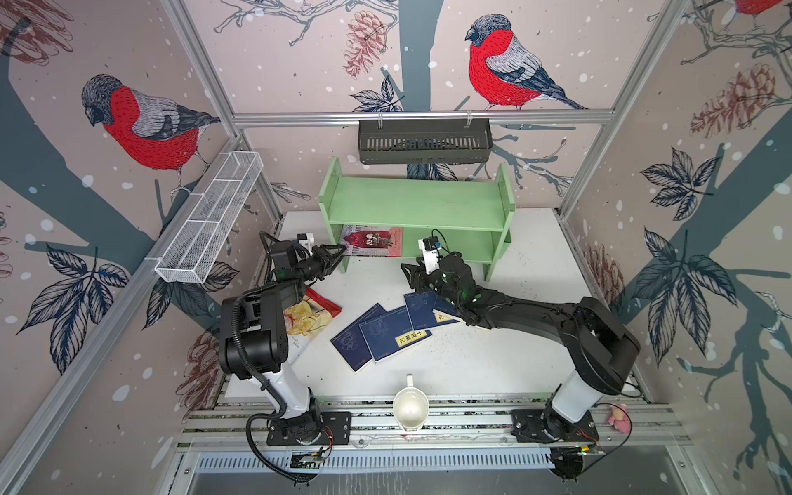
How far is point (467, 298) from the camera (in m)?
0.670
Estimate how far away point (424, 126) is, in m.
0.947
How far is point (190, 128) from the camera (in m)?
0.800
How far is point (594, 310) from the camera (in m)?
0.487
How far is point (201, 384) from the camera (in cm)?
82.0
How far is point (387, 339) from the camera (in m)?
0.875
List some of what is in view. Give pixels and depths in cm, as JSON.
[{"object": "leftmost blue book", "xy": [350, 343], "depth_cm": 87.6}, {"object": "white wire mesh tray", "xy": [198, 238], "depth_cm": 74.4}, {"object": "white ceramic pitcher", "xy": [411, 404], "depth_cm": 76.6}, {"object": "aluminium mounting rail", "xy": [619, 425], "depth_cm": 72.9}, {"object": "black hanging slotted basket", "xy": [380, 140], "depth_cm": 95.3}, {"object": "pink small toy", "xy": [618, 417], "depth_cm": 73.8}]
